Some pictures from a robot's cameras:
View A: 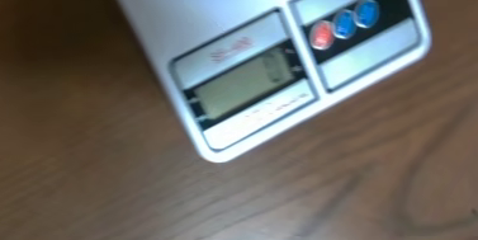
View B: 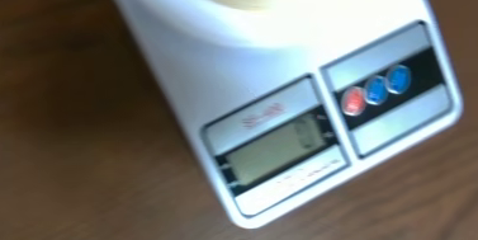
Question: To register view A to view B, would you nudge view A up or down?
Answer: Down.

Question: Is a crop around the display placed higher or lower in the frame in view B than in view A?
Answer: Lower.

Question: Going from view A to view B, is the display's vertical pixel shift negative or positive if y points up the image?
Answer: Negative.

